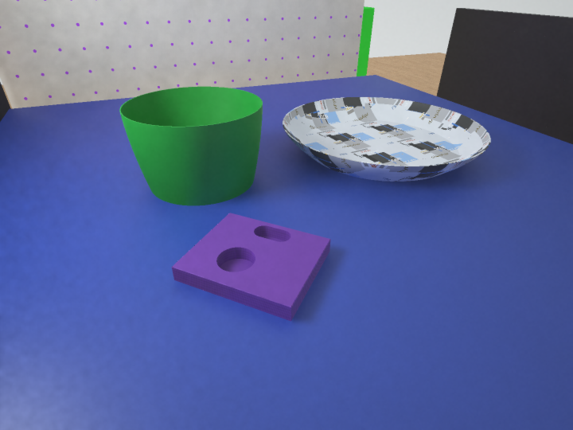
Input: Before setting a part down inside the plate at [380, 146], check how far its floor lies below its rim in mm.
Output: 30
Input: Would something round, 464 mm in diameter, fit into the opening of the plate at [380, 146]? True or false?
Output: False
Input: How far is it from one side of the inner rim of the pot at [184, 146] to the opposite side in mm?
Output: 144
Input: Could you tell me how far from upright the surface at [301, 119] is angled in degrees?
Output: 44
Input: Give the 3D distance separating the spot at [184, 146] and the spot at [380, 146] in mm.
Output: 287
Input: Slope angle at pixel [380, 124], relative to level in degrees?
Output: 1
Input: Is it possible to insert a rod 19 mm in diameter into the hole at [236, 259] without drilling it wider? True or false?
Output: True
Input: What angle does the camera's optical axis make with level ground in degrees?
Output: 33
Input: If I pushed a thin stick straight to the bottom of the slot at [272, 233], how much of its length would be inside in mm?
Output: 11
